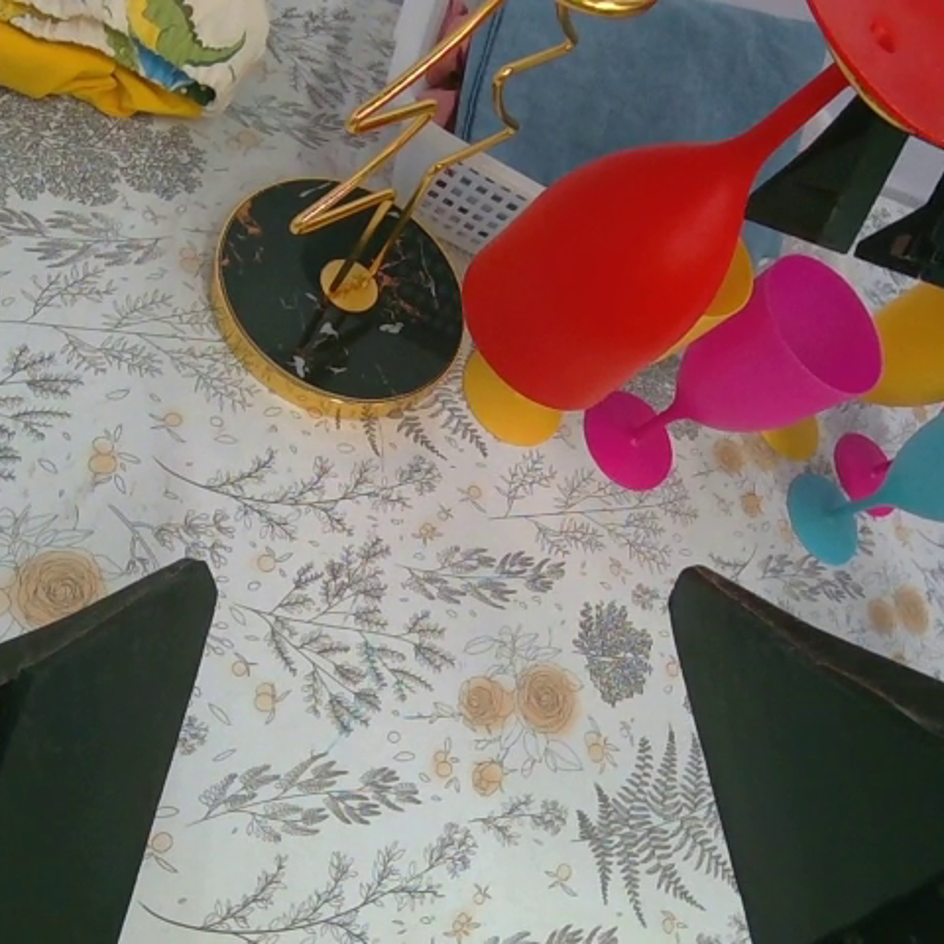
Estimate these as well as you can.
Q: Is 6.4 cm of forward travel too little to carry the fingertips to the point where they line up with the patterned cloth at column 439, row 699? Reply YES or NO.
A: YES
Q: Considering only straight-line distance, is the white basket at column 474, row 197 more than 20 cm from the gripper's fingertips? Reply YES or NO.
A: YES
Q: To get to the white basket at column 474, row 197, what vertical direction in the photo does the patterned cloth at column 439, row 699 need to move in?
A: up
